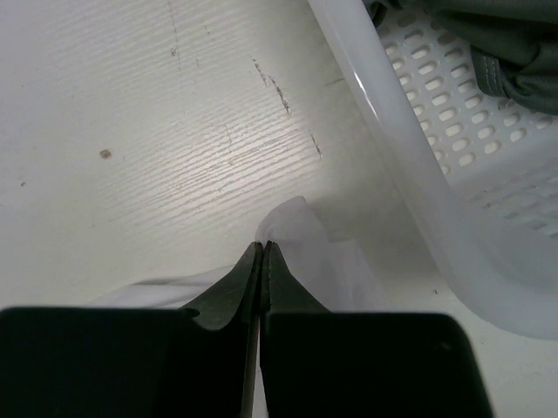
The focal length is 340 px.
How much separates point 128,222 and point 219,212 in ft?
0.185

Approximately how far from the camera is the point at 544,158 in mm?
190

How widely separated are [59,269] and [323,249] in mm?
164

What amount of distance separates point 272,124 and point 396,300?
12.9 cm

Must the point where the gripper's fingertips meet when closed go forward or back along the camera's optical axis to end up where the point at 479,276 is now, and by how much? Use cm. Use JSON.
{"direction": "back", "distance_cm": 4.8}

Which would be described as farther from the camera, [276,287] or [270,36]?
[270,36]

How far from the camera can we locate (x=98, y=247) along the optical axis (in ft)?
0.687

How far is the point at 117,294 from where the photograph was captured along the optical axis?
21.1 cm

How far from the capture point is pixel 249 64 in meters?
0.199

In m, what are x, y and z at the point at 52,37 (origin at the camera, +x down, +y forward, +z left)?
(-0.105, 0.200, 0.135)

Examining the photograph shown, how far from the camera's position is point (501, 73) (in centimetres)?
18.0

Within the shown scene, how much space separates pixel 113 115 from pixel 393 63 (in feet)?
0.548

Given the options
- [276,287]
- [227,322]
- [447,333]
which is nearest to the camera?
[447,333]

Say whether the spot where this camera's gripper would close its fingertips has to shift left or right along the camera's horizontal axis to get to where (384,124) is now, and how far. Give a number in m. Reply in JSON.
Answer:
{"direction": "right", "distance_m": 0.036}

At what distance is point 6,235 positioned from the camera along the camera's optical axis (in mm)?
210

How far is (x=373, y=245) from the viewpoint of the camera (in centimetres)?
20.5

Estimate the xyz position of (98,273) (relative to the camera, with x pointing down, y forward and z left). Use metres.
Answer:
(0.037, 0.211, 0.112)

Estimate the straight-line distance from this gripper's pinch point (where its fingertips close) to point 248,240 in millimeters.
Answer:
59

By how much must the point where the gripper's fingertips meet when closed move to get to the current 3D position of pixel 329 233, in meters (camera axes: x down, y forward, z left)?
(-0.005, 0.055, -0.036)

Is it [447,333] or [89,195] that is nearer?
[447,333]

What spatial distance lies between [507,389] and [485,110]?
171 mm

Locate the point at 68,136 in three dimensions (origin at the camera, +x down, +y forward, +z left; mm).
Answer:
(-47, 205, 128)

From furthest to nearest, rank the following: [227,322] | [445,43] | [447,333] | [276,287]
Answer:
[445,43] → [276,287] → [227,322] → [447,333]

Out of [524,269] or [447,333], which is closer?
[447,333]

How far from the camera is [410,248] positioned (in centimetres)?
20.4

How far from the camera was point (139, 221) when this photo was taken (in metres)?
0.208

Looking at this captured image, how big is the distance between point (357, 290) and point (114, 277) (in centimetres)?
15.0
